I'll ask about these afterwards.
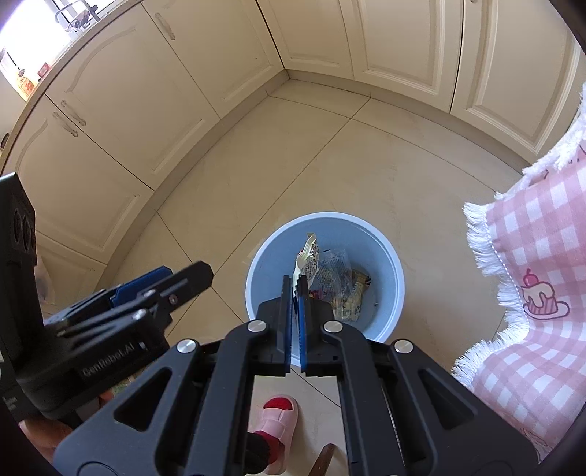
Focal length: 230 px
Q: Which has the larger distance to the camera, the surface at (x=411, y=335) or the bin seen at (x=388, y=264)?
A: surface at (x=411, y=335)
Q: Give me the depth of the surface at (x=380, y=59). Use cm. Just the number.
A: 60.5
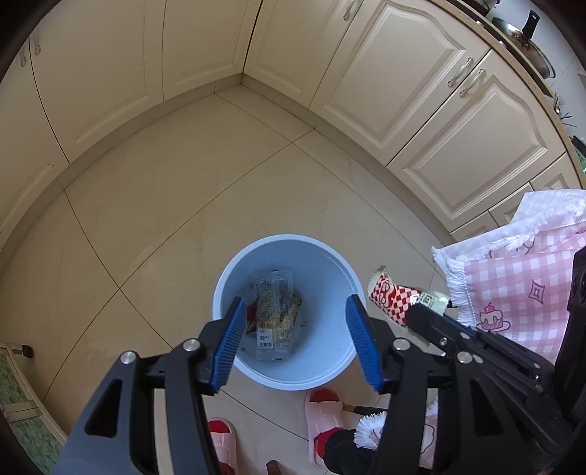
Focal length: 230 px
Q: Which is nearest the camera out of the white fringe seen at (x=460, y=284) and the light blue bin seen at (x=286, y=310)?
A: white fringe
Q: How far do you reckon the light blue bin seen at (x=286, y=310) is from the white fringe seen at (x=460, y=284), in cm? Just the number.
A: 36.7
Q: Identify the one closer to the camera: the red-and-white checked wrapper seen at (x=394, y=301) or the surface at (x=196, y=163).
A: red-and-white checked wrapper seen at (x=394, y=301)
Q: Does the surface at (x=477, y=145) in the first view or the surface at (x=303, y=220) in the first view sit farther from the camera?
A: surface at (x=477, y=145) in the first view
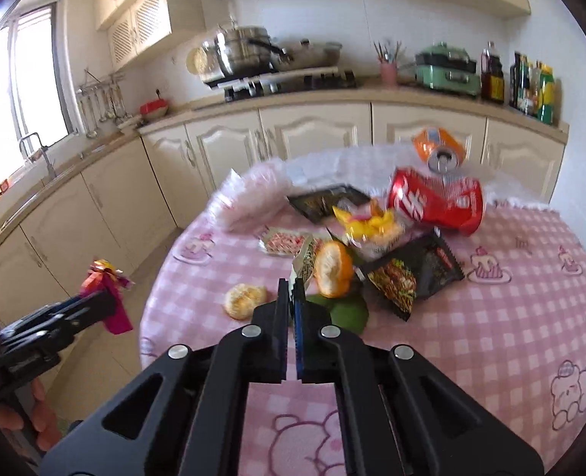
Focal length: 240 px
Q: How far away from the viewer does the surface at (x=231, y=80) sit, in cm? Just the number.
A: 91.1
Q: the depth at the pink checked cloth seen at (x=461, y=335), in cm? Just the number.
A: 13.1
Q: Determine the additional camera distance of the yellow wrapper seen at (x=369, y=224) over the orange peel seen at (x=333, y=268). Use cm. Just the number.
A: 3.2
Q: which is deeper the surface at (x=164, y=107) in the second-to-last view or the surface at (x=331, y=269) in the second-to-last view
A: surface at (x=164, y=107) in the second-to-last view
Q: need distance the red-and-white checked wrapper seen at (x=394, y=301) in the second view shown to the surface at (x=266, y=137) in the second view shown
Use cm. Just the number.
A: 83.5
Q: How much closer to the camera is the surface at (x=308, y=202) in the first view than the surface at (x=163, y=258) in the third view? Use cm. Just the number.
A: 69.7
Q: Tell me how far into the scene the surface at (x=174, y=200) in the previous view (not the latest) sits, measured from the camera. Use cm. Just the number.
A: 60.2
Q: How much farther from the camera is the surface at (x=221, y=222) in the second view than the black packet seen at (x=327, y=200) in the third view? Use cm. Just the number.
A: 35.2
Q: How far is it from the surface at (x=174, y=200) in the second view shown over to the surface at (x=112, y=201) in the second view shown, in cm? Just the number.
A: 22.2
